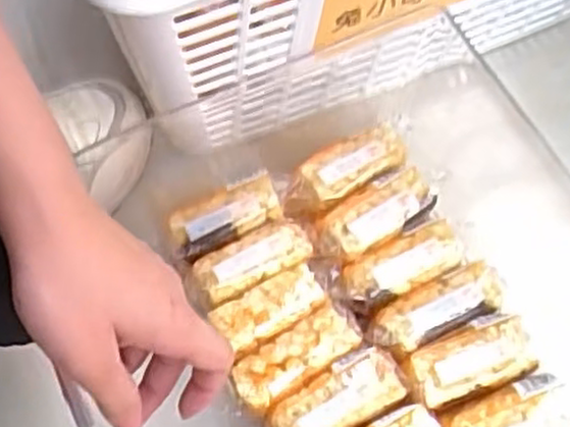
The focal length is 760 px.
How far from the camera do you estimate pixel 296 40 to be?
17.41 inches

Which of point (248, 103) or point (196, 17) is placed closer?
point (196, 17)

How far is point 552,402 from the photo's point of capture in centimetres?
44.6

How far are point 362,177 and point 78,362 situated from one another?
0.26m

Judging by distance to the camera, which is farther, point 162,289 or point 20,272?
point 162,289

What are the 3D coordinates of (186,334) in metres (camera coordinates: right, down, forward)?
(-0.042, 0.052, 0.322)

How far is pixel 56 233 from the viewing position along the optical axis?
0.28 meters

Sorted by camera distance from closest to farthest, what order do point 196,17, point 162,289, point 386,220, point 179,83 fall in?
point 162,289 < point 196,17 < point 179,83 < point 386,220

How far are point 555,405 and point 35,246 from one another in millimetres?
314

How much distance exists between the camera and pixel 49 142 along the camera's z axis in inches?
11.13

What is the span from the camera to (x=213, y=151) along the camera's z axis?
1.761 ft

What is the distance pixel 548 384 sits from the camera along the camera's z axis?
44.9 centimetres

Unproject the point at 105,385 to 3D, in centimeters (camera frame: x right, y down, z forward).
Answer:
(-7.4, 7.1, 30.7)

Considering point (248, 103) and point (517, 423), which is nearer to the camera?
point (517, 423)

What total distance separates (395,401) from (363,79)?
21.9 centimetres

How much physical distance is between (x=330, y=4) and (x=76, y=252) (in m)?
0.22

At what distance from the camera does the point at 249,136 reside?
0.53 m

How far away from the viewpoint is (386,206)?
1.591 feet

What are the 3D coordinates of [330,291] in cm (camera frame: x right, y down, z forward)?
(2.8, 4.8, 47.0)

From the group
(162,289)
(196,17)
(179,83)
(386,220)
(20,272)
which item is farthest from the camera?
(386,220)

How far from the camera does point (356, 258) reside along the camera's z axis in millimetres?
479

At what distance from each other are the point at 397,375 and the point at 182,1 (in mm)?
240

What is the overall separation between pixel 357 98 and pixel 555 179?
0.14 meters
